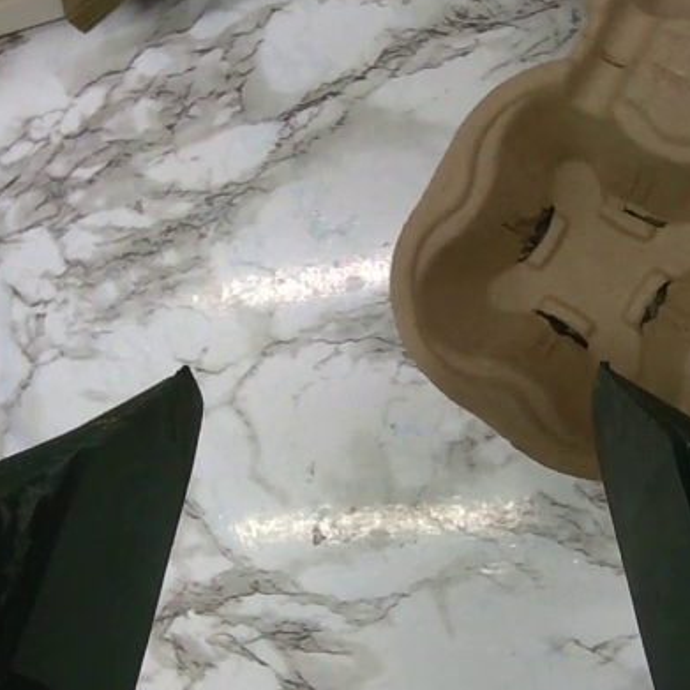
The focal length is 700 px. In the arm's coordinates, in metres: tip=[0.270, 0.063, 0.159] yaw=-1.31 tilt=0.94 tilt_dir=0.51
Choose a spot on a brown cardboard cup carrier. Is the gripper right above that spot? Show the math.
Brown cardboard cup carrier: pixel (615, 214)
Where the gripper would land: (460, 371)
Gap right in the image ≈ 0.043 m
Gap up in the image ≈ 0.049 m
Image right, in the arm's axes = (cos(yaw), sin(yaw)) = (cos(-1.31), sin(-1.31)) = (0.258, -0.966)
Image up, in the arm's axes = (-sin(yaw), cos(yaw)) = (0.966, 0.258)
Move = gap right × image right + gap up × image up = 0.043 × (0.258, -0.966) + 0.049 × (0.966, 0.258) = (0.058, -0.029) m
Target = tip + move = (0.270, 0.063) + (0.058, -0.029) = (0.328, 0.034) m
Distance to move = √(0.058² + (-0.029)²) = 0.065 m
Lined up (within 0.02 m)? 0.065 ≥ 0.02, so no
